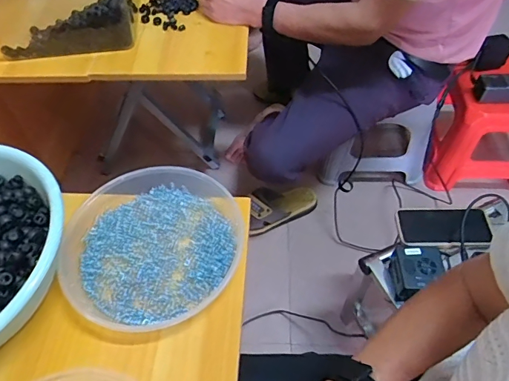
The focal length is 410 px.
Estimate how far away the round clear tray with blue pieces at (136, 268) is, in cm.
53.5
